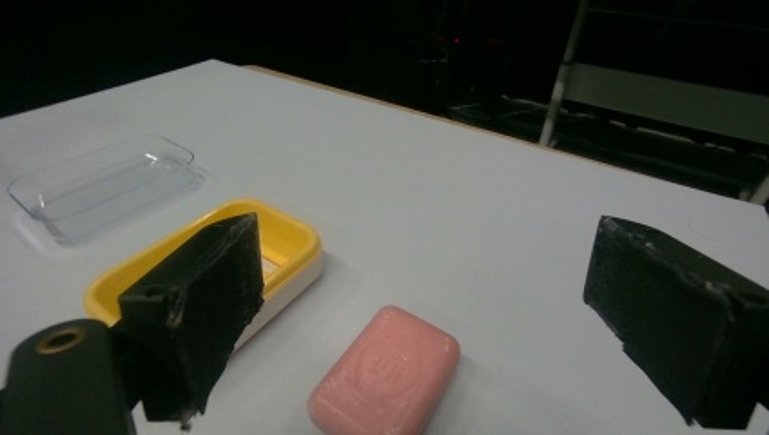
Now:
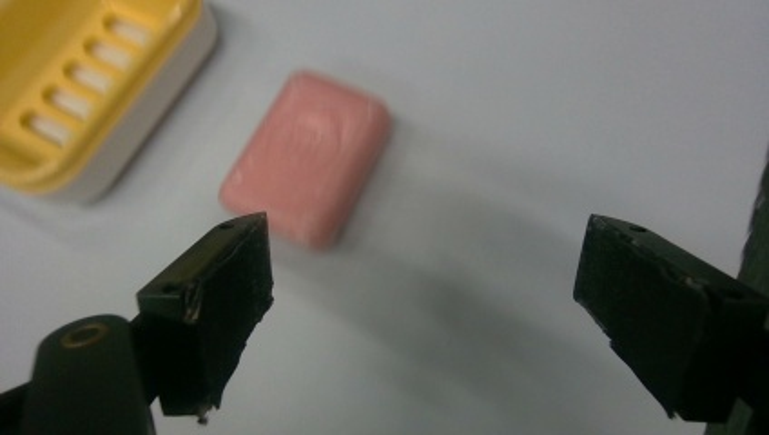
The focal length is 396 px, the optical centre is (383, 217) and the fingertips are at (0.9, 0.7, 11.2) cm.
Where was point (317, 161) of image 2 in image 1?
[401, 381]
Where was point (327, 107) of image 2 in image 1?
[412, 336]
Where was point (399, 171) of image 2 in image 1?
[463, 406]
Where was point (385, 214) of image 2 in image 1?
out of view
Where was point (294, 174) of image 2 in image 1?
[380, 390]
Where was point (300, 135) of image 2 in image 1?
[388, 357]
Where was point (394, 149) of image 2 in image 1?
[459, 383]
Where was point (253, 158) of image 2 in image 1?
[345, 372]
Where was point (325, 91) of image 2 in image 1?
[411, 322]
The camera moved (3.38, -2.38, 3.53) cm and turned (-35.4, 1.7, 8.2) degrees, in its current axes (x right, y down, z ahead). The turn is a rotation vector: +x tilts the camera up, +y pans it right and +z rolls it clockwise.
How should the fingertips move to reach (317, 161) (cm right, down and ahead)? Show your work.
Match in image 1: (401, 381)
Lens distortion: small
Without the rotation = (401, 381) rotated by (35.4, -1.7, -8.2) degrees = (393, 124)
Parallax in x = 393 - 317 = 76 px
Pixels from centre = 393 - 383 = 10 px
Depth = (focal length * move right - pixels from centre * move ahead) / parallax = (396 * 3.38 - 10 * 3.53) / 76 = (1338.48 - 35.3) / 76 = 1303.18 / 76 = 17.1 cm
Right of the camera = (x - centre x) * depth / focal length = (317 - 383) * 17.1 / 396 = -2.9 cm
Down from the camera = (y - centre y) * depth / focal length = (161 - 217) * 17.1 / 396 = -2.4 cm
Offset = (right, down, depth) - fingertips = (-2.9, -2.4, 17.1) - (0.9, 0.7, 11.2) = (-3.8, -3.1, 5.9) cm
Between the fingers? no
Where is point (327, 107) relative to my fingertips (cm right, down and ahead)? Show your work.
Match in image 1: (412, 336)
Lens distortion: small
Without the rotation = (412, 336) rotated by (35.4, -1.7, -8.2) degrees = (399, 79)
Parallax in x = 399 - 327 = 72 px
Pixels from centre = 399 - 383 = 16 px
Depth = (focal length * move right - pixels from centre * move ahead) / parallax = (396 * 3.38 - 16 * 3.53) / 72 = (1338.48 - 56.48) / 72 = 1282 / 72 = 17.8 cm
Right of the camera = (x - centre x) * depth / focal length = (327 - 383) * 17.8 / 396 = -2.5 cm
Down from the camera = (y - centre y) * depth / focal length = (107 - 217) * 17.8 / 396 = -4.9 cm
Offset = (right, down, depth) - fingertips = (-2.5, -4.9, 17.8) - (0.9, 0.7, 11.2) = (-3.4, -5.6, 6.6) cm
Between the fingers? no
